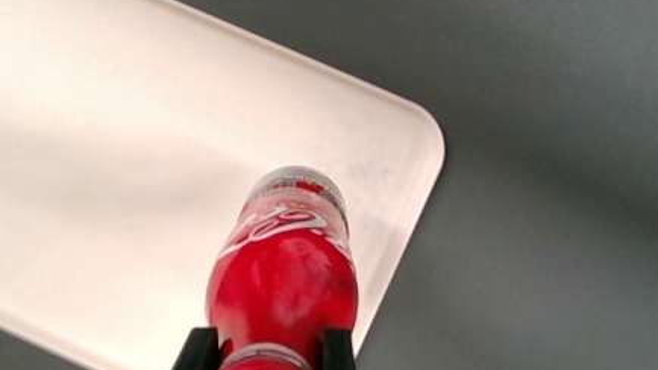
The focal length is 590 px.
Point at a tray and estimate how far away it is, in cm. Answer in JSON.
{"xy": [81, 134], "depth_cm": 42.3}
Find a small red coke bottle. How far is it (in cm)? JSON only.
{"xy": [282, 278], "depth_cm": 15.8}
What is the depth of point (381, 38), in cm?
41.6
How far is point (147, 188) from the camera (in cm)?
42.3
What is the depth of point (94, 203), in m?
0.424
